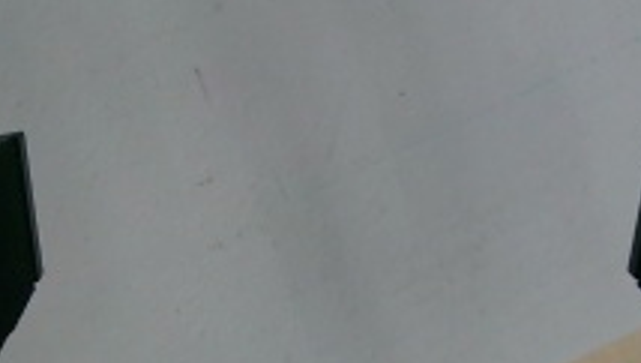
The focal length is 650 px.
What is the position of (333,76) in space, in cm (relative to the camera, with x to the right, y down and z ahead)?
(0.5, -4.3, 26.8)

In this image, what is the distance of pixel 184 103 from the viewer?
0.843 feet

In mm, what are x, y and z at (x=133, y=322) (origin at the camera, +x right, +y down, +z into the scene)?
(-78, 58, 270)

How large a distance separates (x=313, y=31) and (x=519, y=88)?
93 millimetres

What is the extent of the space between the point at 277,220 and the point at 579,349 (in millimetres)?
153

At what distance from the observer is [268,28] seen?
0.847 ft

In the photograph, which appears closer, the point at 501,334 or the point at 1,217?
the point at 1,217

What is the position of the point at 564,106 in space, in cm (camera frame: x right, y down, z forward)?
(10.5, -3.3, 29.1)

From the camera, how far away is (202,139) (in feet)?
0.86

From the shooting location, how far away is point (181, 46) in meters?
0.25

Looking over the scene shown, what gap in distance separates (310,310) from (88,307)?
0.09 meters

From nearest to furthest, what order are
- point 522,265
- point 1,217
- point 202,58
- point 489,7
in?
1. point 1,217
2. point 202,58
3. point 489,7
4. point 522,265

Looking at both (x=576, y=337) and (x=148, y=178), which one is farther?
(x=576, y=337)

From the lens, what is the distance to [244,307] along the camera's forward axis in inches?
10.97

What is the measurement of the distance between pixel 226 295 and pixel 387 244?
7.2 cm

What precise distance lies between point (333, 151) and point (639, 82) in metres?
0.14

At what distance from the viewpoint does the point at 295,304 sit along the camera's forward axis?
0.928 feet

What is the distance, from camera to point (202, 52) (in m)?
0.26

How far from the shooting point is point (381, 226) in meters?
0.28

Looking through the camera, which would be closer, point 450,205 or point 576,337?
point 450,205

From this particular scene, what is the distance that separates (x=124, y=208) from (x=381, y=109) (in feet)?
0.37

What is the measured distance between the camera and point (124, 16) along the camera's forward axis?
246 millimetres

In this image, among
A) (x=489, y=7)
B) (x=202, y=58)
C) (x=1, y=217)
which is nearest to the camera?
(x=1, y=217)
